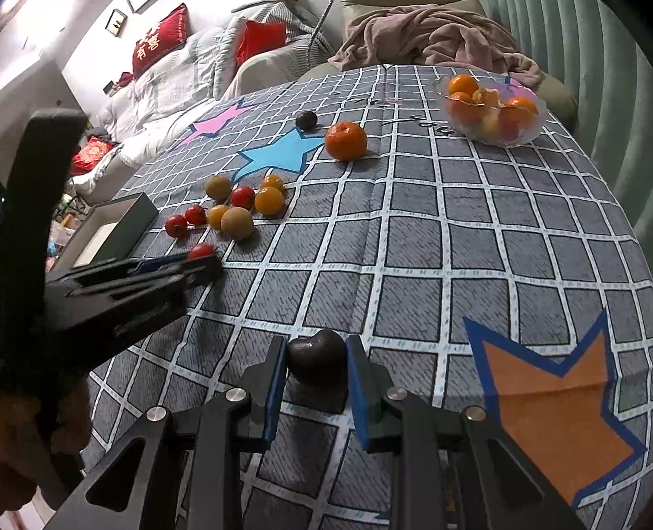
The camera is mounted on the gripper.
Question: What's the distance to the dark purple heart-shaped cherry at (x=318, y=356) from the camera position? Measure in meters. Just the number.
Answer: 0.105

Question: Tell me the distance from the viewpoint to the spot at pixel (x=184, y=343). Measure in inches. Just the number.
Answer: 6.0

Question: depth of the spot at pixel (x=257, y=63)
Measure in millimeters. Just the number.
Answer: 736

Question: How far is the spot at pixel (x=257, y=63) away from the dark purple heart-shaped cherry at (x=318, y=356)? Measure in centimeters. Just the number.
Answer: 102.1

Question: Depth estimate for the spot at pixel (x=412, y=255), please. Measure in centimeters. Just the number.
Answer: 15.0

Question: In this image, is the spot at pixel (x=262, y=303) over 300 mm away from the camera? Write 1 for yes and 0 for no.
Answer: 0

